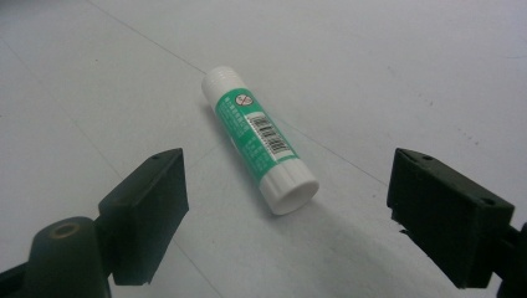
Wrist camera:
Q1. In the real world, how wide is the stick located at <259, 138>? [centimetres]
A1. ~2 centimetres.

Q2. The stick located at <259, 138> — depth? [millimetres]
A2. ~133 millimetres.

